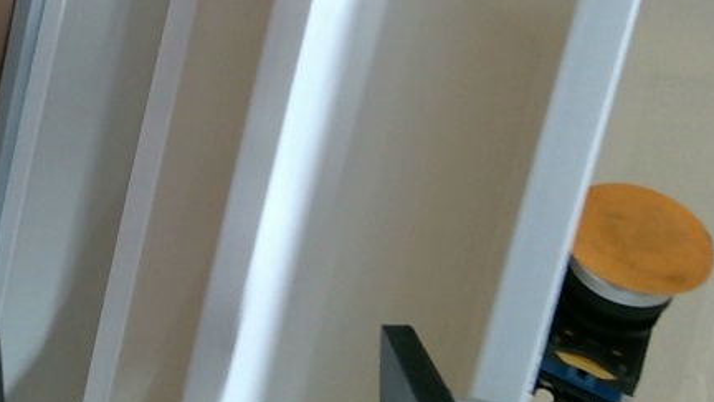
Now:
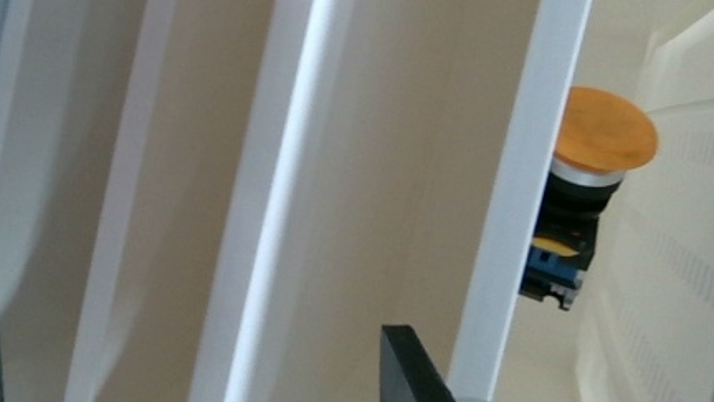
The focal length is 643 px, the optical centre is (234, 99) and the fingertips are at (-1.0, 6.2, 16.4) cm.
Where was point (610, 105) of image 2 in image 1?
[660, 210]
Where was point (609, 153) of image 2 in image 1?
[648, 274]
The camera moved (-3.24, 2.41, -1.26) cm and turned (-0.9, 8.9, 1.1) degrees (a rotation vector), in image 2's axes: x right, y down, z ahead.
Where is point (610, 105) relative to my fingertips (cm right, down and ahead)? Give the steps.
Match in image 1: (660, 210)
Lens distortion: small
With the camera's turn undone = (660, 210) rotated by (0.9, -8.9, -1.1) degrees = (530, 184)
Disparity in x = 530 - 610 = -80 px
Pixels from centre = 530 - 234 = 296 px
Depth = (focal length × move right - pixels from centre × move ahead) / disparity = (643 × (-3.24) - 296 × (-1.26)) / (-80) = (-2083.32 - (-372.96)) / (-80) = -1710.36 / (-80) = 21.4 cm
Right of the camera = (x - centre x) × depth / focal length = (610 - 234) × 21.4 / 643 = 12.5 cm
Down from the camera = (y - centre y) × depth / focal length = (105 - 99) × 21.4 / 643 = 0.2 cm
Offset = (right, down, depth) - fingertips = (12.5, 0.2, 21.4) - (-1.0, 6.2, 16.4) = (13.5, -6.0, 5.0) cm
Would the fingertips close on that exact spot? no
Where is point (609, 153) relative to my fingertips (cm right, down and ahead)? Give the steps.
Match in image 1: (648, 274)
Lens distortion: small
With the camera's turn undone = (648, 274) rotated by (0.9, -8.9, -1.1) degrees = (520, 243)
Disparity in y = 243 - 153 = 90 px
Pixels from centre = 243 - 99 = 144 px
Depth = (focal length × move down - pixels from centre × move ahead) / disparity = (643 × 2.41 - 144 × (-1.26)) / 90 = (1549.63 - (-181.44)) / 90 = 1731.07 / 90 = 19.2 cm
Right of the camera = (x - centre x) × depth / focal length = (609 - 234) × 19.2 / 643 = 11.2 cm
Down from the camera = (y - centre y) × depth / focal length = (153 - 99) × 19.2 / 643 = 1.6 cm
Offset = (right, down, depth) - fingertips = (11.2, 1.6, 19.2) - (-1.0, 6.2, 16.4) = (12.2, -4.6, 2.8) cm
Would the fingertips close on that exact spot? no
